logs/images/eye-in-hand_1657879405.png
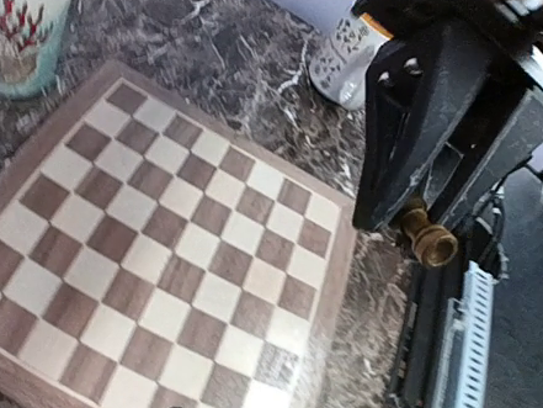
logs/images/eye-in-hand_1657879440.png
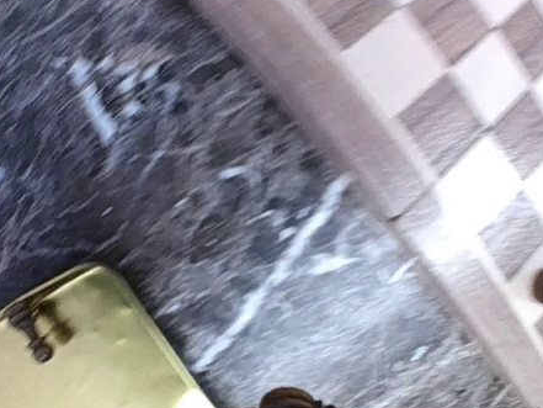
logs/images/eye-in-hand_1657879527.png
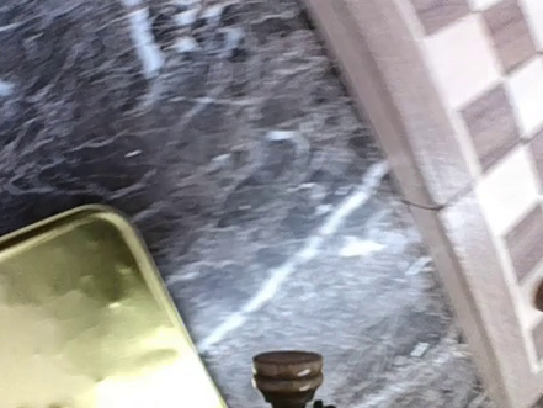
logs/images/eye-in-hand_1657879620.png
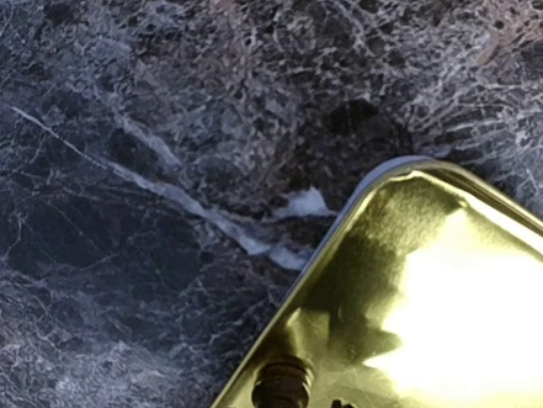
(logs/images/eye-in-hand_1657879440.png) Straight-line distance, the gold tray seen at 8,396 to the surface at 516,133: 0.266 meters.
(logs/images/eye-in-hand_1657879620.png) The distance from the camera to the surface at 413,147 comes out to 0.087 meters.
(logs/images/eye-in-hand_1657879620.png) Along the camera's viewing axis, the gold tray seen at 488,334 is 0.097 meters out.
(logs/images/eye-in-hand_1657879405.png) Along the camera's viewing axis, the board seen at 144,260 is 0.290 meters out.
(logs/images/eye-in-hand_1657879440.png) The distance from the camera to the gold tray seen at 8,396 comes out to 0.171 meters.
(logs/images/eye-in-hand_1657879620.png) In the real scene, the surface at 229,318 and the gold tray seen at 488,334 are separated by 0.068 meters, point to point.
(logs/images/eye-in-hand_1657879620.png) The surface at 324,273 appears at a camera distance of 0.096 meters.
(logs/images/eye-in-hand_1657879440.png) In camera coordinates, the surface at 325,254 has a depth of 0.177 meters.
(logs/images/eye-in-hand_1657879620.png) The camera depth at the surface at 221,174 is 0.093 meters.
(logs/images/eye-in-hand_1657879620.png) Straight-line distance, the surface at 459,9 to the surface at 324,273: 0.066 meters.
